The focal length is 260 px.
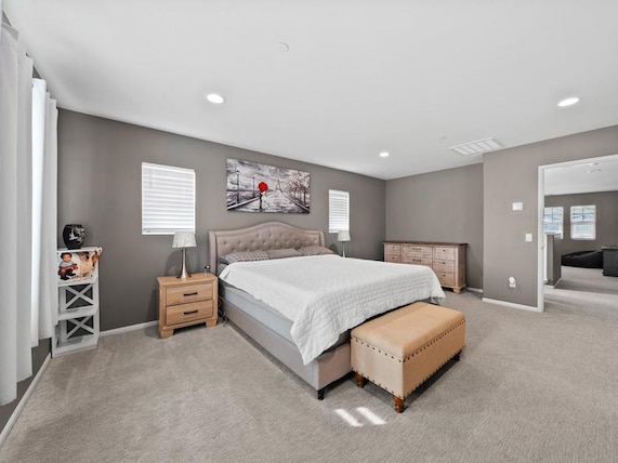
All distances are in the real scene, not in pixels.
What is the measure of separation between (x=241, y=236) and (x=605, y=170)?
26.5 feet

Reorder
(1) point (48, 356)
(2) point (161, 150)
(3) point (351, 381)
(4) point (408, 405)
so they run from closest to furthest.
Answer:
(4) point (408, 405)
(3) point (351, 381)
(1) point (48, 356)
(2) point (161, 150)

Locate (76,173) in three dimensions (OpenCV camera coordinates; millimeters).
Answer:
(-2700, -676, 3170)

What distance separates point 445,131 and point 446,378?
3.08 metres

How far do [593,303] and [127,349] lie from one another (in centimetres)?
691

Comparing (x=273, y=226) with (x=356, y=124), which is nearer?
(x=356, y=124)

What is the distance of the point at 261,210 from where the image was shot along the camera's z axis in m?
4.54

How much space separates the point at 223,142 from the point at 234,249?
1.68 metres

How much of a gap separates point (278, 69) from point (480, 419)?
3.08m

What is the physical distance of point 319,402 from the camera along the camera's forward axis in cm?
193

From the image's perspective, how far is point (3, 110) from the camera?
1.42m

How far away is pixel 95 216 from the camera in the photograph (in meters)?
3.26

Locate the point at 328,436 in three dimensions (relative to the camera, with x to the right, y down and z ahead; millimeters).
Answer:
(131, 1292, 1608)

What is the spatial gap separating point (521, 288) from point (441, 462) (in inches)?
148

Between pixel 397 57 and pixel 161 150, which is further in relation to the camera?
pixel 161 150

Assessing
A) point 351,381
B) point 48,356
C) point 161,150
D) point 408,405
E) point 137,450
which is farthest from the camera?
point 161,150

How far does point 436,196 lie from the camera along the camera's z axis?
5.77 meters

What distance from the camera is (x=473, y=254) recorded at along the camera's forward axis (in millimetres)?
5203

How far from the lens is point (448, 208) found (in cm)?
557

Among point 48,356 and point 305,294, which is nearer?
point 305,294

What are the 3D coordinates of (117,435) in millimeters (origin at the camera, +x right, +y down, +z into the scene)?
(-1201, 1291, 1699)

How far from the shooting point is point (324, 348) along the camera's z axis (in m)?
1.88

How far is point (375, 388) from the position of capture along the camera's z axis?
6.81 feet
